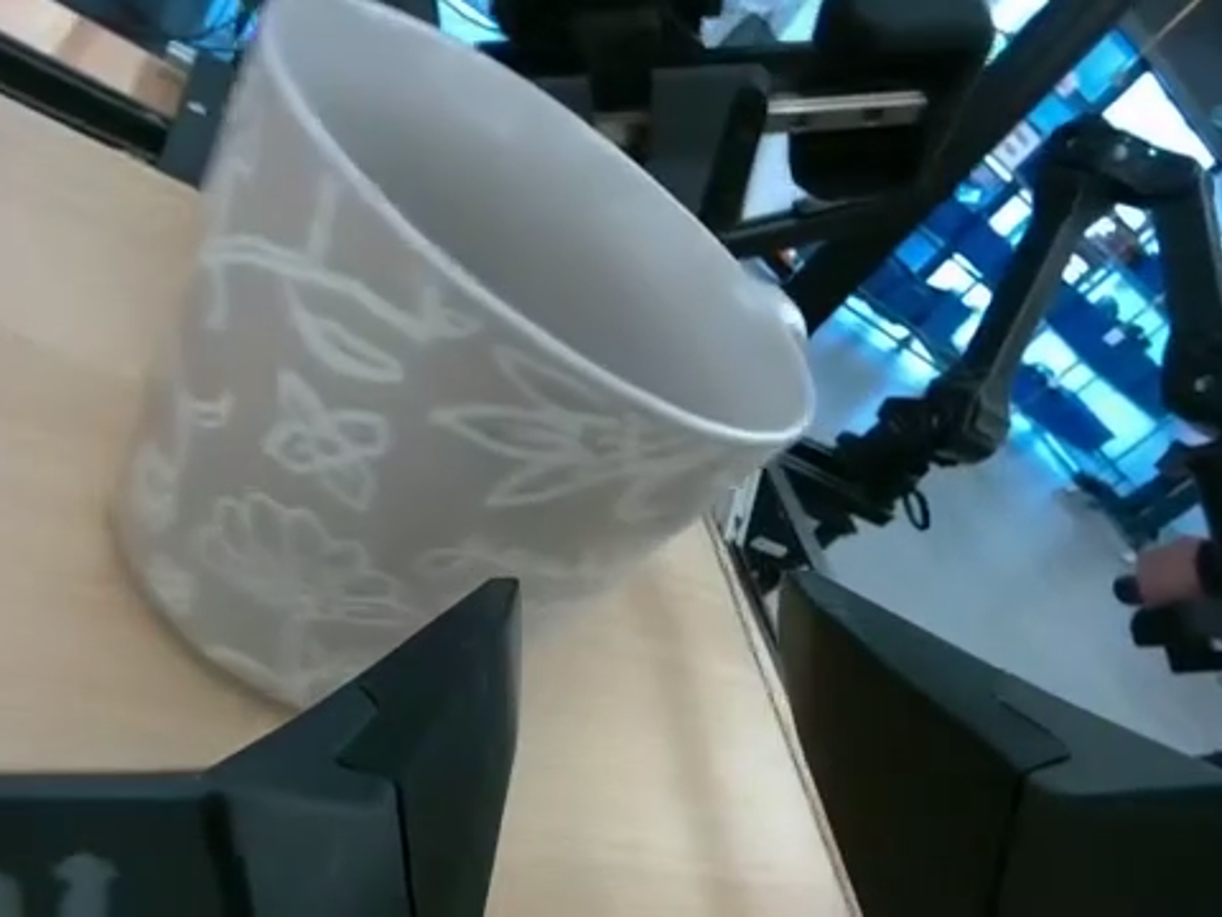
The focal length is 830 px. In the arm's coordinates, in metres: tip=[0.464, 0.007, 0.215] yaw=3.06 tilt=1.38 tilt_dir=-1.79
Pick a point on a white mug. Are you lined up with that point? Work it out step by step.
White mug: pixel (439, 434)
Where the gripper would land if lowered vertically: (403, 859)
Offset right in the picture ≈ -0.035 m (measured parallel to the ground, though from here the point appears right of the landing spot)
Offset up in the picture ≈ 0.006 m
Picture right, in the arm's axes = (cos(yaw), sin(yaw)) = (cos(3.06), sin(3.06)) = (-0.997, 0.082)
Picture up, in the arm's axes = (-sin(yaw), cos(yaw)) = (-0.082, -0.997)
Move = offset right × picture right + offset up × picture up = -0.035 × (-0.997, 0.082) + 0.006 × (-0.082, -0.997) = (0.034, -0.009) m
Target = tip + move = (0.464, 0.007) + (0.034, -0.009) = (0.498, -0.002) m
Length of the move = √(0.034² + (-0.009)²) = 0.035 m
Lined up (within 0.02 m)? 0.035 ≥ 0.02, so no
